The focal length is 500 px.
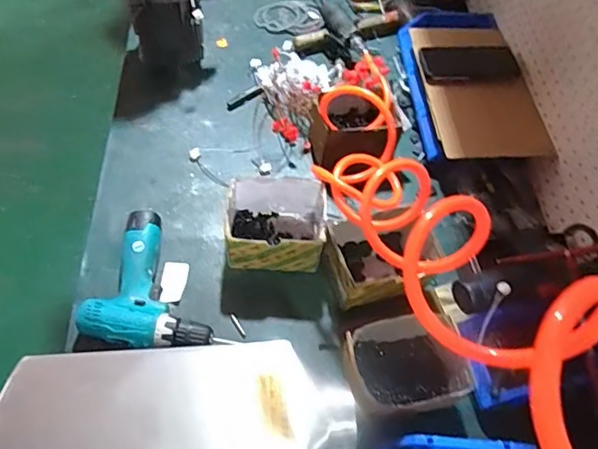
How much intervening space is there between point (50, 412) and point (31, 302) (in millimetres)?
1227

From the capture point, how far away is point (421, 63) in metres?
0.928

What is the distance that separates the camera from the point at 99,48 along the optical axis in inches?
80.44

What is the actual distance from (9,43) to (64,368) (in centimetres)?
199.1

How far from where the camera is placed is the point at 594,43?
2.459 ft

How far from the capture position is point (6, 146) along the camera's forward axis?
5.851 ft

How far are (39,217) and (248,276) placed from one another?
1094 mm

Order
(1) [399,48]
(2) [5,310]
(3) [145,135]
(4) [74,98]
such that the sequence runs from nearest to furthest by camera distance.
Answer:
1. (3) [145,135]
2. (1) [399,48]
3. (2) [5,310]
4. (4) [74,98]

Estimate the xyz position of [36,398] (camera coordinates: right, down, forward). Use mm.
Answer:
(-254, 168, 475)

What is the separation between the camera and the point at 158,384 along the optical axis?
1.590ft

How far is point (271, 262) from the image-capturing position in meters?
0.756

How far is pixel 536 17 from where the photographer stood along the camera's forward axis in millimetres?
907

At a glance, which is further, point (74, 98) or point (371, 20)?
point (74, 98)

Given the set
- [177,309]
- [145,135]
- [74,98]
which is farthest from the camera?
[74,98]

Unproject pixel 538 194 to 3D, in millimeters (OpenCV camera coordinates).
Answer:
(400, -50, 867)

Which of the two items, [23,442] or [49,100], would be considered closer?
[23,442]

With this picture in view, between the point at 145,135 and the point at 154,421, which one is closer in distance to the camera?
the point at 154,421

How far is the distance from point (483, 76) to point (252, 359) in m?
0.681

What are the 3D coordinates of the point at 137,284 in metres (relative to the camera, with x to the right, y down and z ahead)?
(-0.231, 0.086, 0.713)

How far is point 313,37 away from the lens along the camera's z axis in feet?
3.498

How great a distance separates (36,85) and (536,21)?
1.786 metres

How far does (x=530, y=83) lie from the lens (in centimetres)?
90.3

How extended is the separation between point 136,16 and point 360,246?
571 mm
